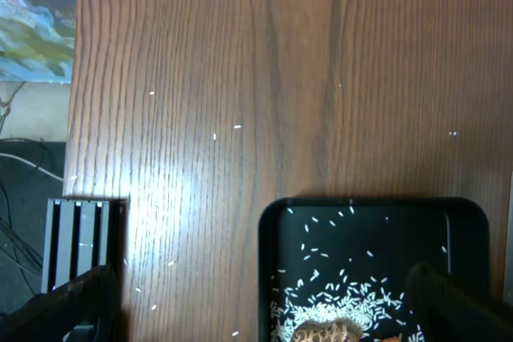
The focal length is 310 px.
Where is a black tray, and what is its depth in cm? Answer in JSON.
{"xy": [398, 228], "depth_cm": 28.6}
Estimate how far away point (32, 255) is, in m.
1.12
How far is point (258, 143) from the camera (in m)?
0.30
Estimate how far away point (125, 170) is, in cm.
30.1
